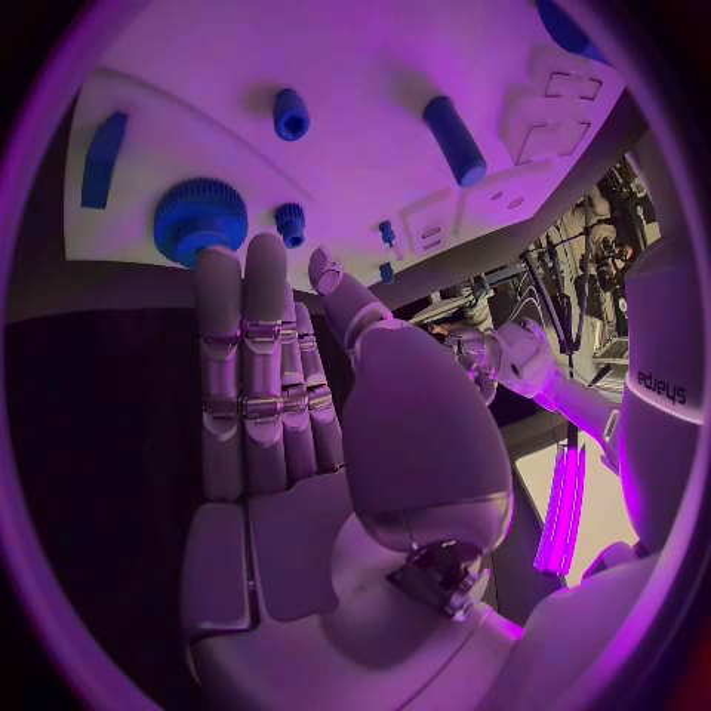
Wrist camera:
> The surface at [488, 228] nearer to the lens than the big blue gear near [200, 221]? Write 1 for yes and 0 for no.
0
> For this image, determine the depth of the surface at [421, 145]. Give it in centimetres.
Somewhere near 9.9 centimetres.
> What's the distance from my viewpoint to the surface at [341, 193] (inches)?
I'd say 5.0 inches.
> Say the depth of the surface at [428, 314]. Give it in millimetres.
Looks like 1568 millimetres.
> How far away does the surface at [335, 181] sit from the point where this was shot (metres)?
Looks like 0.115 metres.
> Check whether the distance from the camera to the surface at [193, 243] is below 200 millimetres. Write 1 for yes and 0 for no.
1
